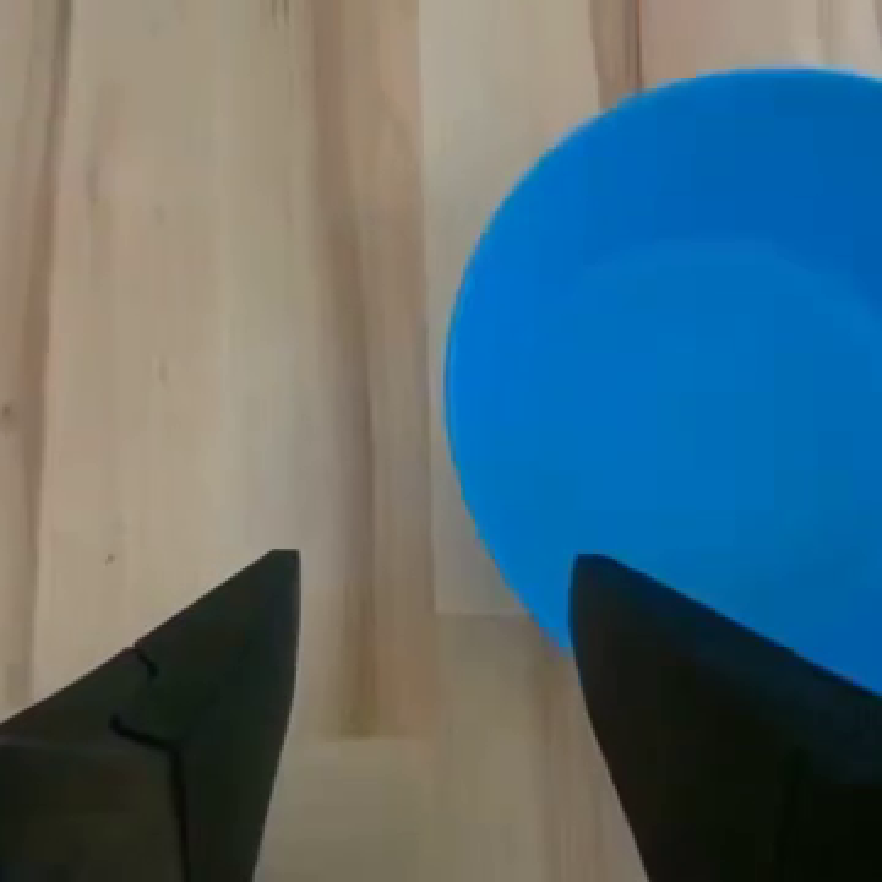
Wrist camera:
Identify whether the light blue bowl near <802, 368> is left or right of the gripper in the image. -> right
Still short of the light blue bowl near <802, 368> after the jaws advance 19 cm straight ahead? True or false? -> False.
